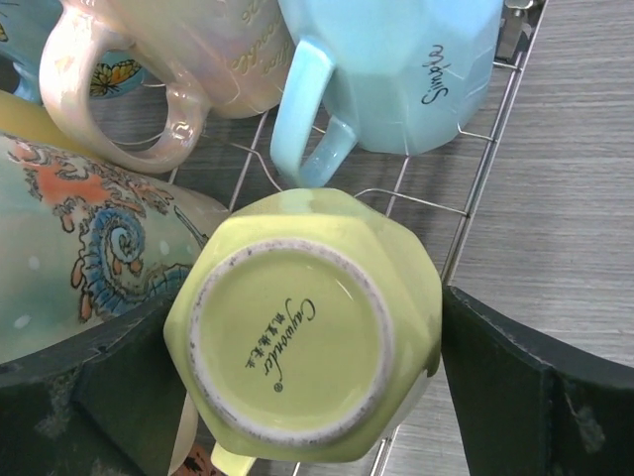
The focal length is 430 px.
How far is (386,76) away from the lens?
0.137m

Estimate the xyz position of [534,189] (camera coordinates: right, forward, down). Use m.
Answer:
(0.125, 0.243, -0.028)

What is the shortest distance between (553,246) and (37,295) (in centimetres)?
24.1

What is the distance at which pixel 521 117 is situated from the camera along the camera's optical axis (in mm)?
249

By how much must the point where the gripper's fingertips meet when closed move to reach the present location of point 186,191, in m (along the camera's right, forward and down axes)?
(-0.062, 0.056, -0.042)

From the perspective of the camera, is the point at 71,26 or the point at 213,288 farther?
the point at 71,26

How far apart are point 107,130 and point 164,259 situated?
0.206m

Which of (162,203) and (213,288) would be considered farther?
(162,203)

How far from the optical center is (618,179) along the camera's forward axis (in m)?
0.233

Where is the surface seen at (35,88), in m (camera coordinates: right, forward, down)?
(-0.156, 0.239, -0.082)

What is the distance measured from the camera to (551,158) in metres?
0.242

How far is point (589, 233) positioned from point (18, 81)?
1.090 ft

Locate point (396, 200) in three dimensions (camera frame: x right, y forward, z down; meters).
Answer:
(0.049, 0.261, -0.023)

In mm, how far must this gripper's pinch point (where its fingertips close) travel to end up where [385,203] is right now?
127

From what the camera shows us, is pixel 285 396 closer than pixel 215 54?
Yes

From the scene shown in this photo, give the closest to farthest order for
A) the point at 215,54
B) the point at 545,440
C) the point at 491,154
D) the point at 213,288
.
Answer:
the point at 545,440, the point at 213,288, the point at 215,54, the point at 491,154

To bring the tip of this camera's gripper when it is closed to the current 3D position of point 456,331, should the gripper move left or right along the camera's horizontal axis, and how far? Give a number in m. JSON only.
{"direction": "right", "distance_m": 0.041}

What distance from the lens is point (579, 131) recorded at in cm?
24.0

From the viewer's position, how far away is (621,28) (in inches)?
9.50

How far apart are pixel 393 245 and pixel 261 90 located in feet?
0.433

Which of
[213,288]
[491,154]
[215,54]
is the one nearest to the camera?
[213,288]

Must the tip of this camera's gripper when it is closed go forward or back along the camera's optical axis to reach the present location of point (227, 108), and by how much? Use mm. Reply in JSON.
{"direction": "forward", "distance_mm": 72}

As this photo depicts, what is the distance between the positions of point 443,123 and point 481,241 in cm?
9.2

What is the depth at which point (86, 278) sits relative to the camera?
4.80 inches

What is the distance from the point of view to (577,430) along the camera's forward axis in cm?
6.6

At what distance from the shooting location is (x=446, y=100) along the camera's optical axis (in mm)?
162
